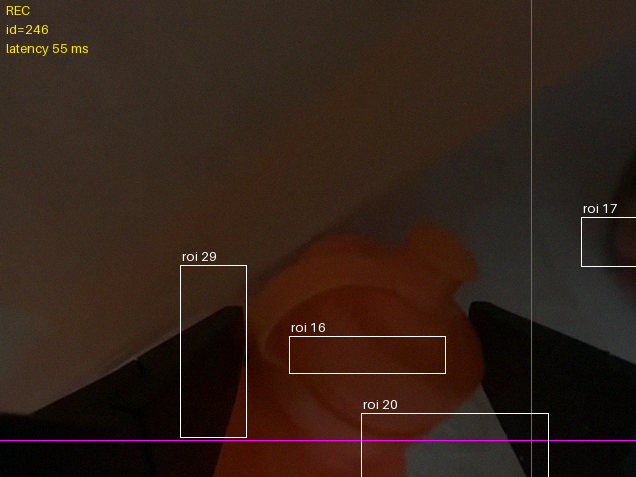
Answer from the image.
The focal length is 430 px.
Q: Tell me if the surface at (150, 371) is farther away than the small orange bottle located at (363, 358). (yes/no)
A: no
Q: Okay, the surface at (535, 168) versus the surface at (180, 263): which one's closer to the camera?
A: the surface at (535, 168)
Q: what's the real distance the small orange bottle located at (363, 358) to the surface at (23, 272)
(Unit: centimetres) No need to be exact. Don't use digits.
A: twelve centimetres
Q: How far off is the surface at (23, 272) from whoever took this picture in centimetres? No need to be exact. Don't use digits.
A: fourteen centimetres
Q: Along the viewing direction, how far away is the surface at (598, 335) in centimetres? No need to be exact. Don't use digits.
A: fourteen centimetres
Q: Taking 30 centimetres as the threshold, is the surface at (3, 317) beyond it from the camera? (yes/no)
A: no
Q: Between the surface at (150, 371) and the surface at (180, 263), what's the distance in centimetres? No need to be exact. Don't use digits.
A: seven centimetres
